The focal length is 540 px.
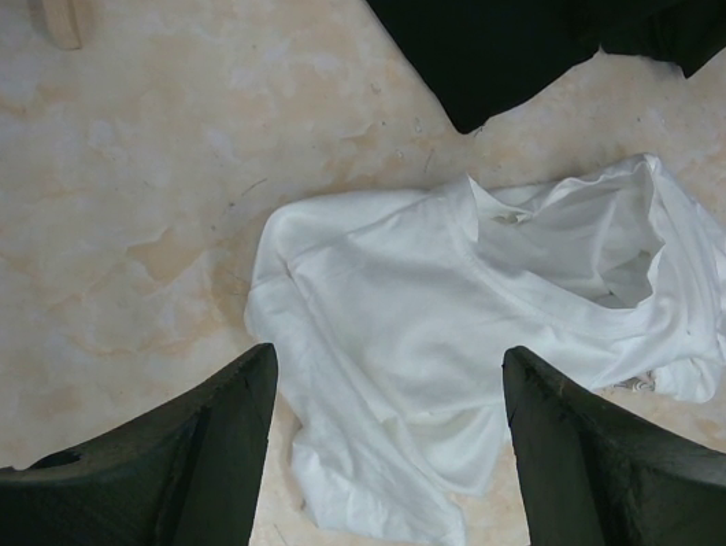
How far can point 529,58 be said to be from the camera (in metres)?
0.395

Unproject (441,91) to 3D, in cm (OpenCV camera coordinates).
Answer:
(5.6, -12.8, 37.8)

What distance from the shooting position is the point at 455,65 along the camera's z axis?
0.381 meters

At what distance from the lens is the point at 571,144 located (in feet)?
1.358

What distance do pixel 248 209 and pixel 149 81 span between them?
96 millimetres

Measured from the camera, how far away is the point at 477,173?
0.389 meters

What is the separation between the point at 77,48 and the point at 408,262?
9.13 inches

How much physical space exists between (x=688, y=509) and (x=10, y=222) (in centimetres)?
34.8

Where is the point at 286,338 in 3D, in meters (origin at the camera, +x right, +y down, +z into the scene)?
(-0.041, 0.036, 0.294)

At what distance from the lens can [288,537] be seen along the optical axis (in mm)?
334

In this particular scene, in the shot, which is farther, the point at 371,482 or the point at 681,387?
the point at 681,387

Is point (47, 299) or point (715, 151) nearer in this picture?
point (47, 299)

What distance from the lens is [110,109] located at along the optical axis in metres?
0.326

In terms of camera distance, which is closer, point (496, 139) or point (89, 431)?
point (89, 431)

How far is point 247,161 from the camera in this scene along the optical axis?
1.134 feet

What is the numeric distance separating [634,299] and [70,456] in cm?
32.0

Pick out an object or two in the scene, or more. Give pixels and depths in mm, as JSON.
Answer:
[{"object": "t-shirt", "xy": [491, 334], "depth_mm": 315}]

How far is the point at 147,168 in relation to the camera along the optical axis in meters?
0.329
